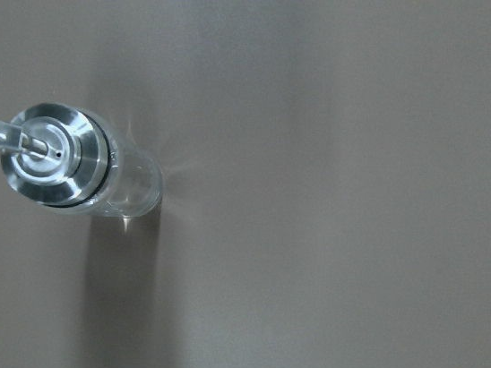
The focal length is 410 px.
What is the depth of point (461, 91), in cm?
35.8
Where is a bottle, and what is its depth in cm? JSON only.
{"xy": [65, 158], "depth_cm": 20.0}
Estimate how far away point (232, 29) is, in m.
0.367
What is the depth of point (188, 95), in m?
0.368
